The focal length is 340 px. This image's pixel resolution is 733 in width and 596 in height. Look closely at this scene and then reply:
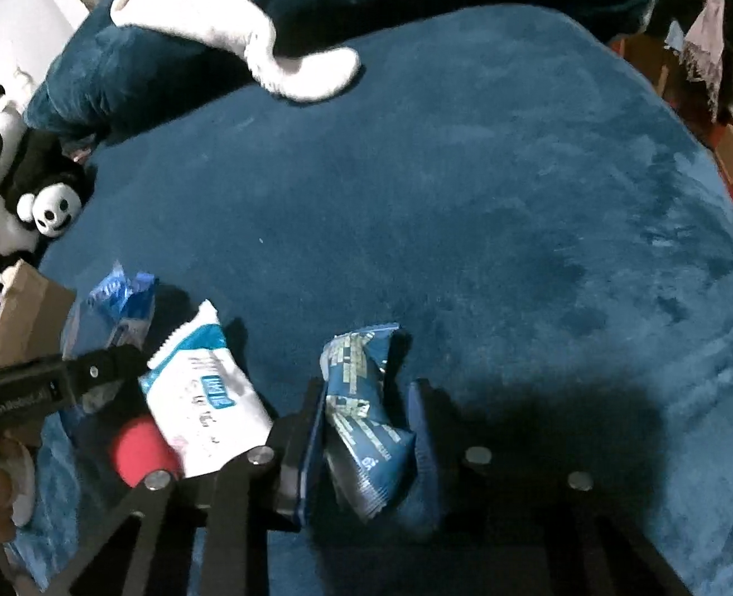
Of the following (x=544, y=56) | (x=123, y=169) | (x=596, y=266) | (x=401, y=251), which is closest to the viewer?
(x=596, y=266)

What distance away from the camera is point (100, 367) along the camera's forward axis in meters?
0.14

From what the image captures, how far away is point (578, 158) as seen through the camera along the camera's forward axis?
0.534ft

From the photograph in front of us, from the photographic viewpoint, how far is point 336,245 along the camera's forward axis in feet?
0.60

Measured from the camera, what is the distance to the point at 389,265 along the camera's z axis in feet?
0.54

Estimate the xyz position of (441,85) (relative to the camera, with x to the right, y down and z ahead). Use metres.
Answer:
(0.061, -0.173, 0.236)

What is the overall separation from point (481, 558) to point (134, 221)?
1.263ft

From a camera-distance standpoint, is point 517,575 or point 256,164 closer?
point 517,575

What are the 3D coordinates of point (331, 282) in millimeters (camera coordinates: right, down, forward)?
(-17, -8, 171)

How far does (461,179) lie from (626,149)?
0.383ft

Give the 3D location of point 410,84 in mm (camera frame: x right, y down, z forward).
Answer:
(38, -181, 250)

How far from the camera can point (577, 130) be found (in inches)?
6.82

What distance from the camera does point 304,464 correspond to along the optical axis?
7.3 cm

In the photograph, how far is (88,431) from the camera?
174 mm

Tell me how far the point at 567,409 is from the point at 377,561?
0.09m

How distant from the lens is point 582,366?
0.11m

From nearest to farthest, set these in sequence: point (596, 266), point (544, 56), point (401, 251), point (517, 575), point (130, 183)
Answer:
point (517, 575) → point (596, 266) → point (401, 251) → point (544, 56) → point (130, 183)

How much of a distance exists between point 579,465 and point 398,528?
7.1 centimetres

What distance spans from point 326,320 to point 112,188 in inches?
17.53

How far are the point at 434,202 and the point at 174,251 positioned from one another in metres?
0.19

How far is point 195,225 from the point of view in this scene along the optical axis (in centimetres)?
23.8

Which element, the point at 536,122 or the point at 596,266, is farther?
the point at 536,122

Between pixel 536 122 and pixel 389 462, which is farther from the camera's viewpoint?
pixel 536 122
